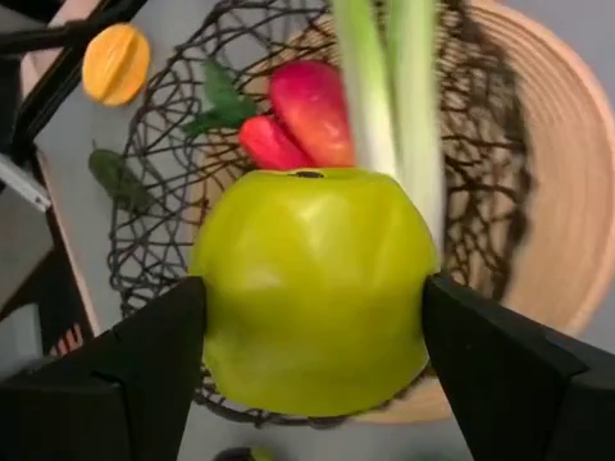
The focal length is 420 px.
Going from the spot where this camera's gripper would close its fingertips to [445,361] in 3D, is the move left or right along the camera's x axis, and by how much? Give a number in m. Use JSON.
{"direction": "right", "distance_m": 0.026}

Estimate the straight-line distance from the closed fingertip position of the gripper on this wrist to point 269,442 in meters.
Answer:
0.30

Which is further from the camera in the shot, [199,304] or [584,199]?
[584,199]

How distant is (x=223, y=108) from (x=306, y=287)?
0.31 meters

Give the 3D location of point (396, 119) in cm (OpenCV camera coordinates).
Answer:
(5.4, -6.8, 25.9)

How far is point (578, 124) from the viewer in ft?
0.96

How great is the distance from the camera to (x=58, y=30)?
0.50 meters

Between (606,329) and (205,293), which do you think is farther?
(606,329)

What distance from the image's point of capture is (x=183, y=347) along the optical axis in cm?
8.3

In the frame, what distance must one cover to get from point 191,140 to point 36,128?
374mm

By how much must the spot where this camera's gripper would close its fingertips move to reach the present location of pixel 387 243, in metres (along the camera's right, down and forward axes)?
(0.015, -0.014, -0.009)

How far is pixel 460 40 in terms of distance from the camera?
25.1cm

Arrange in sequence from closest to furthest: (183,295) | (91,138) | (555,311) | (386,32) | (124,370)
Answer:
(124,370)
(183,295)
(386,32)
(555,311)
(91,138)

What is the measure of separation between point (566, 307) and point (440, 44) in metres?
0.19

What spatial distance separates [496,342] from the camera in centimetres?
7.6

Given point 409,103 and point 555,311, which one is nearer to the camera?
point 409,103

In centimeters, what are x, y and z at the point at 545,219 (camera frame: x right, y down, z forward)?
(16.2, -0.8, 29.3)

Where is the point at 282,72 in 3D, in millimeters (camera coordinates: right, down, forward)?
(-20, -127, 330)

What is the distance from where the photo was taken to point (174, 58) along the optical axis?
1.111ft

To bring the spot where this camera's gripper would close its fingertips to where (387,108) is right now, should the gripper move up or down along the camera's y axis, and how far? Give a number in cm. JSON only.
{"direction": "up", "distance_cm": 9.2}

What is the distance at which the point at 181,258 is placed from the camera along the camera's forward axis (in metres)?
0.38

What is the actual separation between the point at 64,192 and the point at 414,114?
0.50 meters

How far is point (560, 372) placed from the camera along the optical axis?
6.3 cm

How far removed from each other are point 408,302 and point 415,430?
250mm

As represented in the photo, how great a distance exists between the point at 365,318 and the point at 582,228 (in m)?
0.25

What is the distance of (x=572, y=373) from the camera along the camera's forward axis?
0.205 feet

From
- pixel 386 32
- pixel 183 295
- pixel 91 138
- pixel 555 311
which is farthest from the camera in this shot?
pixel 91 138
